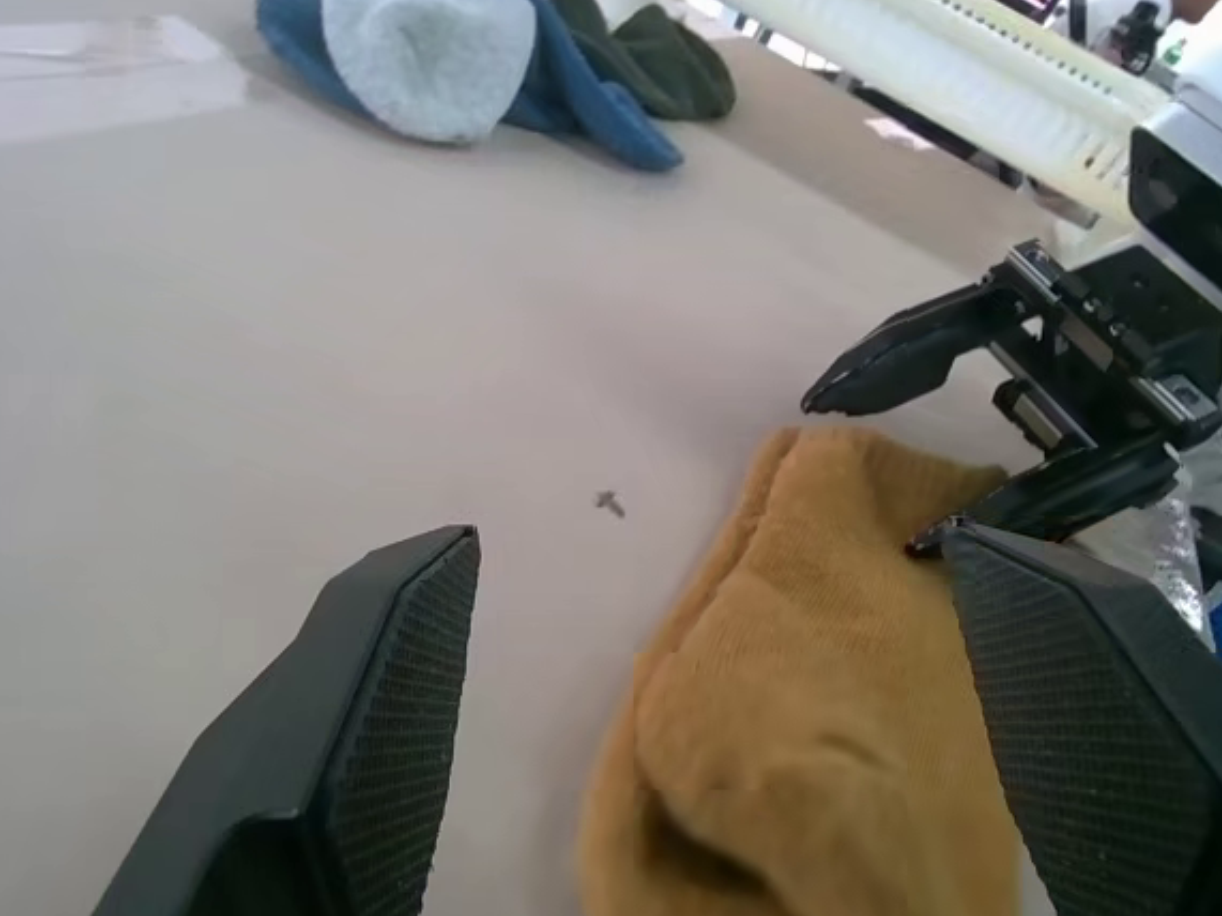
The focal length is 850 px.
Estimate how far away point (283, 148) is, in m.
0.266
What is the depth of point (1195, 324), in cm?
22.7
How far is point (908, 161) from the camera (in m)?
0.584
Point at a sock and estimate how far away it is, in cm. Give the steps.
Pixel: (431, 43)
Endpoints: (330, 55), (531, 55)
Size in the image = 531 − 330 = 201 px
True size ≈ 7.5 cm
Depth = focal length × true size / size in the image = 850 × 7.5 / 201 = 31.7 cm
